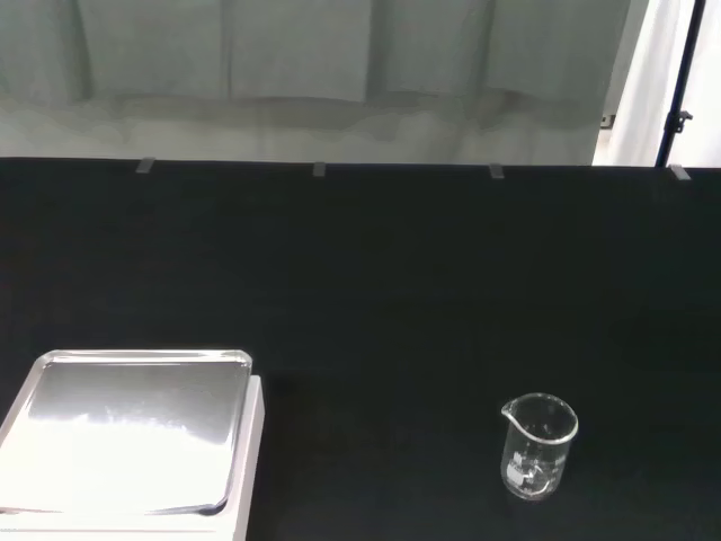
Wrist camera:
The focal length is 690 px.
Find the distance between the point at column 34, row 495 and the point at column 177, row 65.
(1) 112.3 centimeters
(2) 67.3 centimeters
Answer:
2
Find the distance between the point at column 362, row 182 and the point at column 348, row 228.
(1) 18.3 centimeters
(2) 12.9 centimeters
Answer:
2
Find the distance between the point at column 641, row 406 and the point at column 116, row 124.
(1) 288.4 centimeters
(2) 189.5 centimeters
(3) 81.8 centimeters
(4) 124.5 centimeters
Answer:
3
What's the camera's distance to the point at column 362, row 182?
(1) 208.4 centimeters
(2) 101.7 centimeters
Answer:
2
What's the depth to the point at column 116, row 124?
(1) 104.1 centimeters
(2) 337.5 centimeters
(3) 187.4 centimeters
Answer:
1
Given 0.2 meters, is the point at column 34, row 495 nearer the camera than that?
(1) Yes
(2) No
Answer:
2
